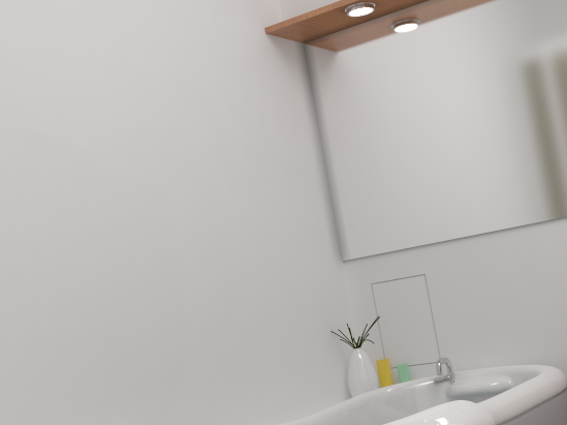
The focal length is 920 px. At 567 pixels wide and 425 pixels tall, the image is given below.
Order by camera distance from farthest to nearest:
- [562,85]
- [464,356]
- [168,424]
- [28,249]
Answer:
[464,356] → [562,85] → [168,424] → [28,249]

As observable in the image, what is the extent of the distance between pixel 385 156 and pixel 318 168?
278 mm

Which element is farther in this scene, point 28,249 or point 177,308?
point 177,308

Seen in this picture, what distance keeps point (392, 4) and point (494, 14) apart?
0.38 metres

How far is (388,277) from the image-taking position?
3.49 metres

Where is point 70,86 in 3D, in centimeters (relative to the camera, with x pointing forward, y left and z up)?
(260, 59, 35)

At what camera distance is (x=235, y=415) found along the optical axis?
9.50 ft

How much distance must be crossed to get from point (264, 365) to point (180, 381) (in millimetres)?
420

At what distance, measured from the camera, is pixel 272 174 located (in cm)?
332

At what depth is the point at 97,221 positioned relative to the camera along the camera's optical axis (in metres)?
2.58

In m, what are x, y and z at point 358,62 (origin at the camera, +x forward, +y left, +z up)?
(3.54, -0.29, 0.58)

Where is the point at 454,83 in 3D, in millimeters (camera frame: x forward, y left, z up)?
(3316, -627, 472)

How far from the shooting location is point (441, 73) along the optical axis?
11.0 ft

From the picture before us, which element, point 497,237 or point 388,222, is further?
point 388,222

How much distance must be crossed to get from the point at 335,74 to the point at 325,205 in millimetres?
514

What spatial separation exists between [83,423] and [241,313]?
0.75 m

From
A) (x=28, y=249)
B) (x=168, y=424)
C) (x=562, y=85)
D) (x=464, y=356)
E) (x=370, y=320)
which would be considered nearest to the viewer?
(x=28, y=249)

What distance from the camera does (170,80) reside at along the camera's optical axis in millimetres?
2959

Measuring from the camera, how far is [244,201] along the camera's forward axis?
3.15m

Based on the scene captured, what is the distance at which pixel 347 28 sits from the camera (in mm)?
3568

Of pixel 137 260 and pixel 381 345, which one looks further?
pixel 381 345

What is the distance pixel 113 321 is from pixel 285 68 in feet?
4.54

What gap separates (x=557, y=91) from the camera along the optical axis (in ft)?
10.2
